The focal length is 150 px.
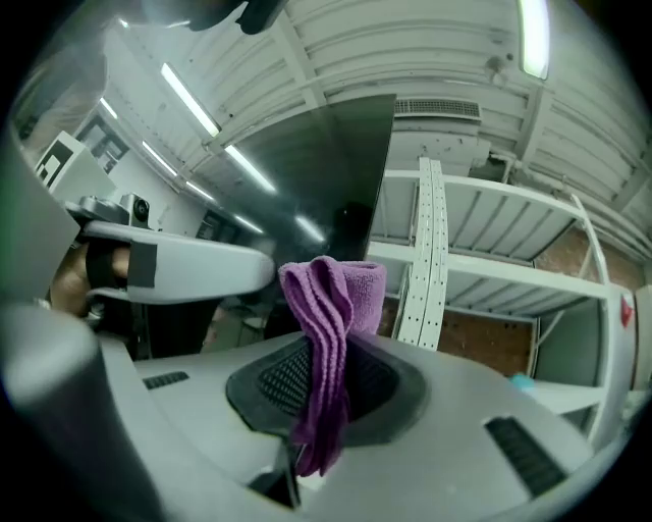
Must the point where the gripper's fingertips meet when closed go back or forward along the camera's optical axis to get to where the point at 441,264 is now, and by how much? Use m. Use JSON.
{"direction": "forward", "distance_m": 0.368}

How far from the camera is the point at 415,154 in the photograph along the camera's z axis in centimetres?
105.5

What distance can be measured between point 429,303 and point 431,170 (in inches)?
26.60

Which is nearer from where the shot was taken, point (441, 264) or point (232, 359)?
point (232, 359)

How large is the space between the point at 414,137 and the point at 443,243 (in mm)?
1021

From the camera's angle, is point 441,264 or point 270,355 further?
point 441,264

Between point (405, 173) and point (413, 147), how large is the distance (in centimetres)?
67.8

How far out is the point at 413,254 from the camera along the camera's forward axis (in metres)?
0.519

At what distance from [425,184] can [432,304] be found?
553 mm

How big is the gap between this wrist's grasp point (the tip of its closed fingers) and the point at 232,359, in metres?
0.066

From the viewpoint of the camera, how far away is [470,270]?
1.433 feet

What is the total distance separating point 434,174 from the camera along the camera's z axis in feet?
2.062

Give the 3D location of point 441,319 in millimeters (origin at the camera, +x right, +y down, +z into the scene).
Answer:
(343, 187, 395)

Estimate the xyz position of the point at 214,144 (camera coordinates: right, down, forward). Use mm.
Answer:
(-1921, -1901, 1819)

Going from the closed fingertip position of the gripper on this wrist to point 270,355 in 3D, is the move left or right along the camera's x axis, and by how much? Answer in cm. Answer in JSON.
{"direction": "left", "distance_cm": 2.1}

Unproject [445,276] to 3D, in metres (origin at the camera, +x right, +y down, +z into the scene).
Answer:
(0.394, 0.061, 0.452)

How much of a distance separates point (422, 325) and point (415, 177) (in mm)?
661

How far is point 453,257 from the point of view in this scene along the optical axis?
479 mm

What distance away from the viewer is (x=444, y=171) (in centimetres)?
106.2

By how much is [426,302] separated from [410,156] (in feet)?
4.178

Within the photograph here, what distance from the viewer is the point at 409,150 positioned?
1049mm

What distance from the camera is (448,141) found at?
0.826 metres

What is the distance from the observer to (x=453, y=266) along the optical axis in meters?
0.465
